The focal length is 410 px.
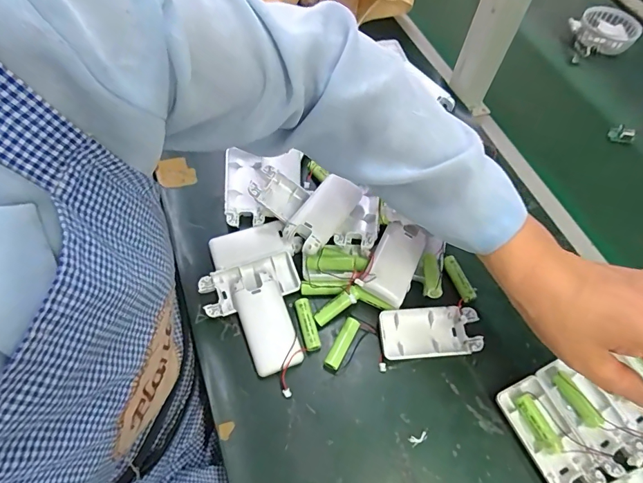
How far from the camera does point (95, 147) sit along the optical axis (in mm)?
223

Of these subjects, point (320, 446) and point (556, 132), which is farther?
point (556, 132)

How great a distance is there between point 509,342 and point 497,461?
0.107 m

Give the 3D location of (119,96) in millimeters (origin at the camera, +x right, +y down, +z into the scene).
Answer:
(-103, -74, 208)

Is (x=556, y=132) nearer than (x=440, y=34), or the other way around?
(x=556, y=132)

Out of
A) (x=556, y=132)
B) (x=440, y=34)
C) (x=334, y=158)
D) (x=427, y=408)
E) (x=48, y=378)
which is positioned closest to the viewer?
(x=48, y=378)

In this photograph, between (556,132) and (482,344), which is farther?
(556,132)

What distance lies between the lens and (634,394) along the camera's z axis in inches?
10.67

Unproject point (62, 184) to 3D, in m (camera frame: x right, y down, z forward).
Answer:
(-0.137, -0.030, 0.215)

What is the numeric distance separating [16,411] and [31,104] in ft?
0.492

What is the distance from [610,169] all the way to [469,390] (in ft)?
1.303

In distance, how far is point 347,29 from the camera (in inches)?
11.40

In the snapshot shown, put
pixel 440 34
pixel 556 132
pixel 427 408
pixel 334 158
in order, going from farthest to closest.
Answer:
pixel 440 34
pixel 556 132
pixel 427 408
pixel 334 158

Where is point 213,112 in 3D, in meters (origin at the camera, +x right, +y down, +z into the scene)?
(-0.071, -0.085, 0.268)

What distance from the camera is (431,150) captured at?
28.8 cm

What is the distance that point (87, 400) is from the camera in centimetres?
24.3

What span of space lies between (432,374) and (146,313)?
25.5cm

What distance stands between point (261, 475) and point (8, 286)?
24.6 centimetres

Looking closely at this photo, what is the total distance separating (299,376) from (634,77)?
0.650 m

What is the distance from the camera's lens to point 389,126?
287 mm

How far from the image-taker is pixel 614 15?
66.0cm

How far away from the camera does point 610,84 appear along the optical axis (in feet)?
1.979

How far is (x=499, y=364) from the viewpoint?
0.385 m
